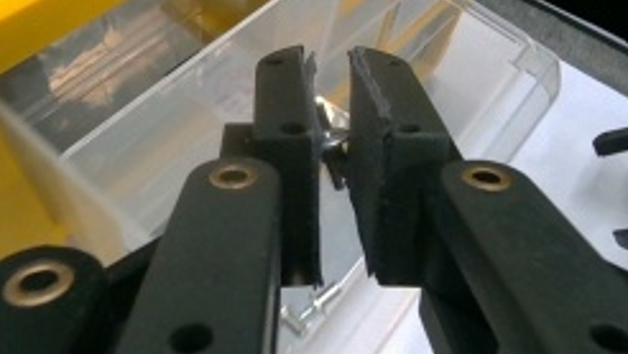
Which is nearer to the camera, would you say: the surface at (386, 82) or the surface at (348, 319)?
the surface at (386, 82)
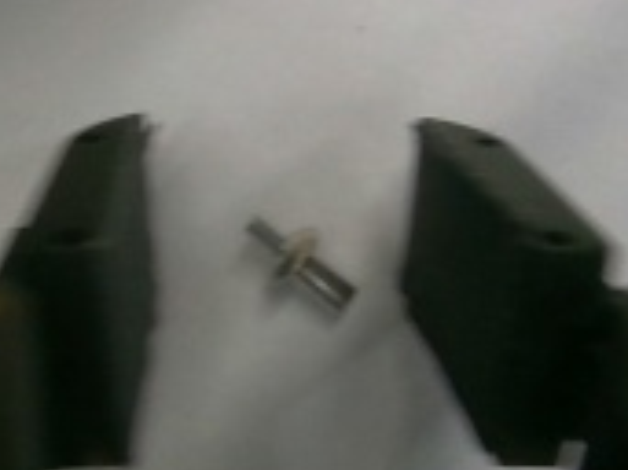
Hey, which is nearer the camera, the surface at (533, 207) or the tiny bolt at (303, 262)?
the surface at (533, 207)
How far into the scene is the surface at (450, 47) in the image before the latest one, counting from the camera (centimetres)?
roughly 17.9 cm
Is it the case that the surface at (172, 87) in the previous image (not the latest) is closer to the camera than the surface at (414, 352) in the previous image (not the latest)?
yep
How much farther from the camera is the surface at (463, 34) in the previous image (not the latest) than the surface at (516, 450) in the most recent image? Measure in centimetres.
9.0 cm
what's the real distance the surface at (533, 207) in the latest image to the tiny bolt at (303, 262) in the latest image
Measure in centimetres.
roughly 3.8 cm
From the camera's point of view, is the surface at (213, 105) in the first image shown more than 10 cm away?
yep
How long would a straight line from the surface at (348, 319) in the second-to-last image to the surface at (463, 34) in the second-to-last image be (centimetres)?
roughly 28.8 cm
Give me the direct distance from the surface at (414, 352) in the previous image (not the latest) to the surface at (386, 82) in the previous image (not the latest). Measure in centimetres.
roughly 34.6 cm
